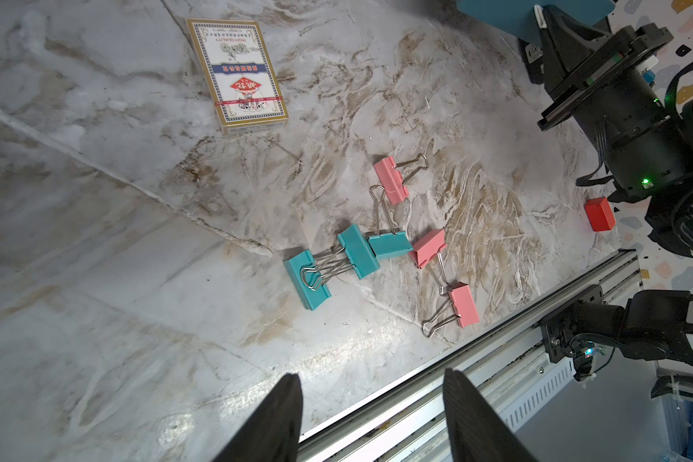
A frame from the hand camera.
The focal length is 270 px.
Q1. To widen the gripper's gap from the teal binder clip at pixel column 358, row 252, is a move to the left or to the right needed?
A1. right

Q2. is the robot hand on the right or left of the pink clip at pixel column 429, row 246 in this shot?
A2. left

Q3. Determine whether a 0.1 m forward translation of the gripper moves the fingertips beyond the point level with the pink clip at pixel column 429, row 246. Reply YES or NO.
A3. NO

